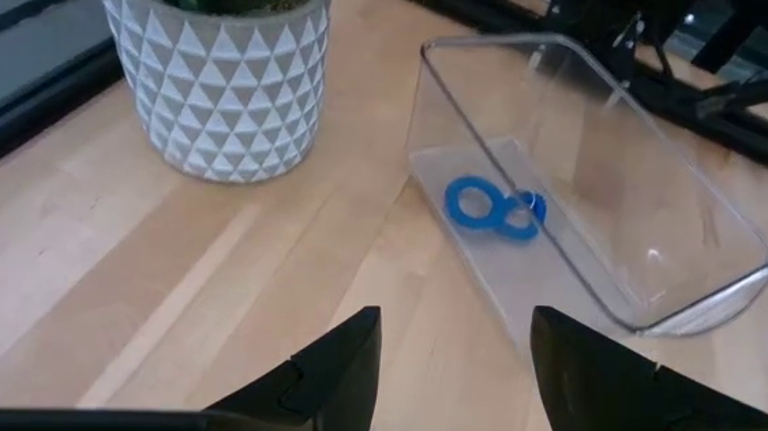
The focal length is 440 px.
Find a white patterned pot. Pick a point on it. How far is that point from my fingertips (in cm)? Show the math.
Where the fingertips would meet: at (446, 327), depth ≈ 11.0 cm
White patterned pot: at (224, 82), depth ≈ 24.9 cm
Forward = object depth - fingertip depth = 24.9 - 11.0 = 13.9 cm
Right of the fingertips ≈ -11.2 cm
Down from the fingertips ≈ -11.4 cm
Distance = √(forward² + right² + down²) = √(13.9² + (-11.2)² + (-11.4)²) = 21.2 cm
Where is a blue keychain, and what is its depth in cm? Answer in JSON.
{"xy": [491, 212], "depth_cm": 35.8}
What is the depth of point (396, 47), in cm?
47.4
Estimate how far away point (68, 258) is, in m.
0.261
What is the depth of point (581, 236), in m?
0.383
